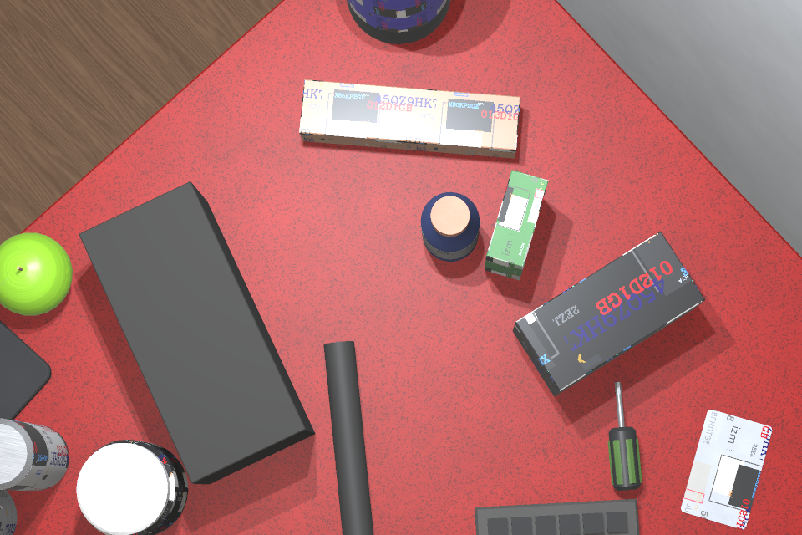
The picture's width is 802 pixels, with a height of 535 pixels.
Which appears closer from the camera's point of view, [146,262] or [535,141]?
[146,262]

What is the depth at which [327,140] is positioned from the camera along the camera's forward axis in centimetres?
149.2

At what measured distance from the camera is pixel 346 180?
150.3 centimetres

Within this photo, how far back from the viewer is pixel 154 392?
138.6 centimetres

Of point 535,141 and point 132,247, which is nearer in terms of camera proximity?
point 132,247

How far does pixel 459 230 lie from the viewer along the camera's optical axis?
4.578ft

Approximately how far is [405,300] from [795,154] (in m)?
0.37

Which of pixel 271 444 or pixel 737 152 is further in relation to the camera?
pixel 737 152

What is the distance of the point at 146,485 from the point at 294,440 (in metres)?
0.13

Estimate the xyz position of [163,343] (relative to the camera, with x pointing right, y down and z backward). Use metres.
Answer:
(-0.182, 0.059, -1.391)

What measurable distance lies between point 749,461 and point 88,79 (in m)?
1.30

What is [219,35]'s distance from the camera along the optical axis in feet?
8.12

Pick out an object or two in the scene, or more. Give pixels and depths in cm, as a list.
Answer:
- box (515, 225): 140.6 cm
- jar (132, 488): 138.2 cm

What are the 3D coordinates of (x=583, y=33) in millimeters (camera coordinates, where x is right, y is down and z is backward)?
(152, -195, -1513)

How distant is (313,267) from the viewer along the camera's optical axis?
149.4 centimetres

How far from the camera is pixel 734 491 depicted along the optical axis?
1.46 metres

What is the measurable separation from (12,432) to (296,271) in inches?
10.87

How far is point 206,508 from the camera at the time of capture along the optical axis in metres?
1.47
